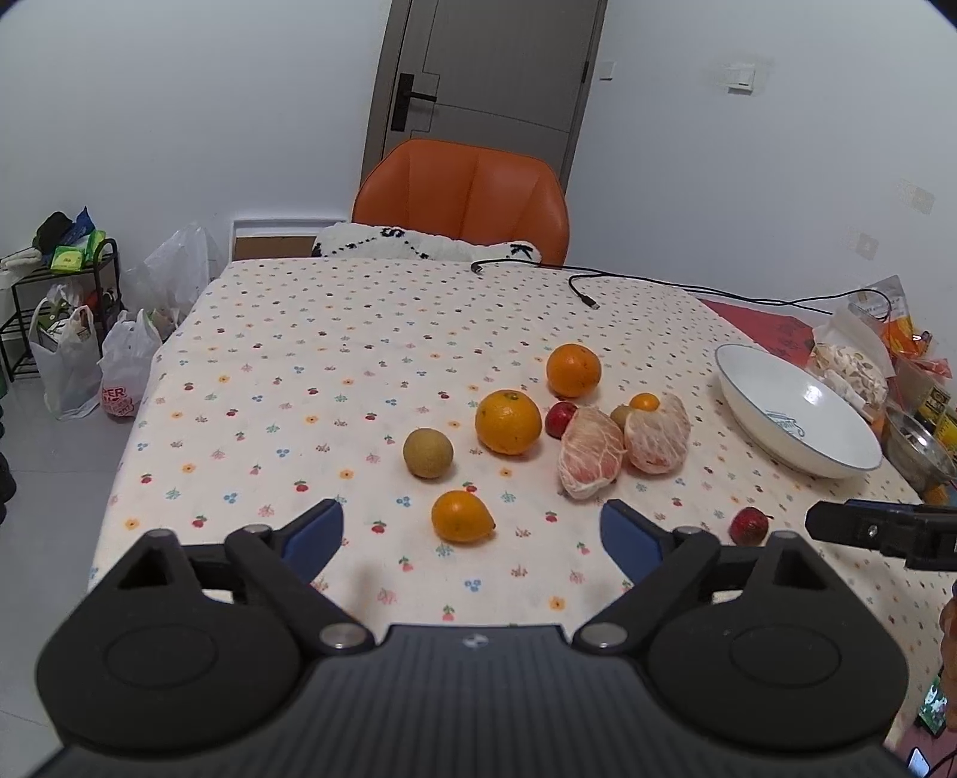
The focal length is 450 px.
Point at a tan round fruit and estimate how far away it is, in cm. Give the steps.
Position in the image: (426, 452)
Edge pixels: (403, 445), (451, 461)
Apparent size = sqrt((451 - 403)^2 + (461 - 445)^2) = 51 px
Physical size: about 2.7 cm
Distance from the camera = focal length * physical size / apparent size = 450 * 2.7 / 51 = 23.8 cm
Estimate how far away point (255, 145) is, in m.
1.300
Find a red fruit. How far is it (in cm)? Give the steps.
Position in the image: (560, 414)
Edge pixels: (549, 434), (567, 401)
Apparent size = sqrt((567 - 549)^2 + (434 - 401)^2) = 38 px
Physical size: about 2.5 cm
Distance from the camera = focal length * physical size / apparent size = 450 * 2.5 / 38 = 29.6 cm
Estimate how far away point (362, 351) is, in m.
0.337
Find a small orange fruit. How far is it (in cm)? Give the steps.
Position in the image: (573, 368)
Edge pixels: (546, 370), (601, 370)
Apparent size = 601 - 546 = 55 px
Physical size: about 4.2 cm
Distance from the camera = focal length * physical size / apparent size = 450 * 4.2 / 55 = 34.4 cm
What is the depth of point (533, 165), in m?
0.929
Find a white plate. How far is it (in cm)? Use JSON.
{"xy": [785, 409], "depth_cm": 39.3}
